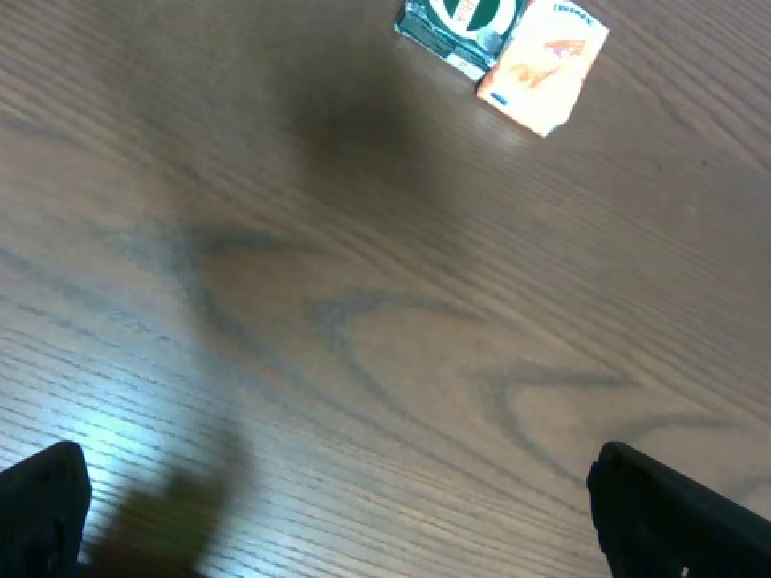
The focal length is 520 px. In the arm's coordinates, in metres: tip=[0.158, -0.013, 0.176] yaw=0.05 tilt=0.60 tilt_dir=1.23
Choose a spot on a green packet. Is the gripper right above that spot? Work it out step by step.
Green packet: pixel (461, 29)
Spot straight below the gripper: (244, 385)
Error right in the picture ≈ 0.114 m
Error up in the picture ≈ 0.198 m
Picture right, in the arm's axes = (cos(yaw), sin(yaw)) = (cos(0.05), sin(0.05)) = (0.999, 0.050)
Picture up, in the arm's axes = (-sin(yaw), cos(yaw)) = (-0.050, 0.999)
Move = error right × picture right + error up × picture up = 0.114 × (0.999, 0.050) + 0.198 × (-0.050, 0.999) = (0.104, 0.204) m
Goal = tip + move = (0.158, -0.013) + (0.104, 0.204) = (0.262, 0.191) m
Distance to move = √(0.104² + 0.204²) = 0.229 m
Lined up (within 0.02 m)? 0.229 ≥ 0.02, so no
